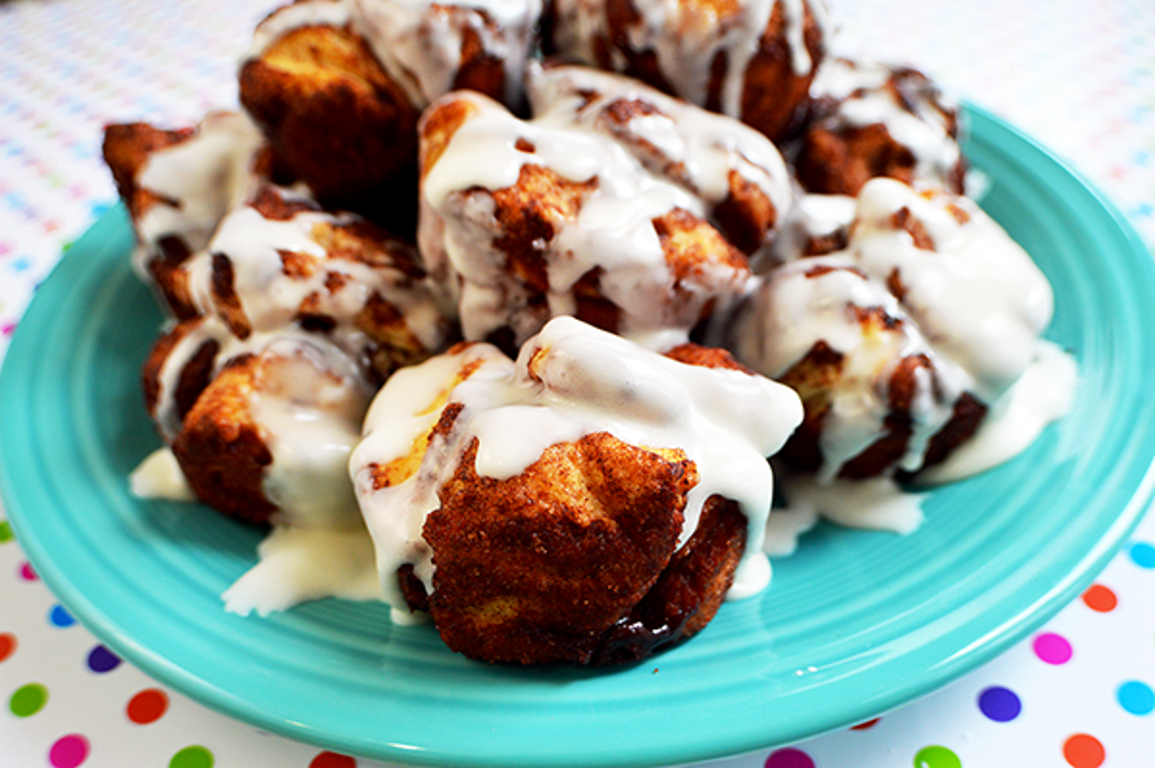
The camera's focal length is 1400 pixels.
[INFO] the doughy pastry at column 570, row 491 depth estimate: 9.5 inches.
[INFO] pixel column 1000, row 528 depth value: 10.7 inches.
[INFO] distance from camera to pixel column 792, row 480: 11.8 inches.
[INFO] distance camera to pixel column 930, row 239: 11.9 inches.
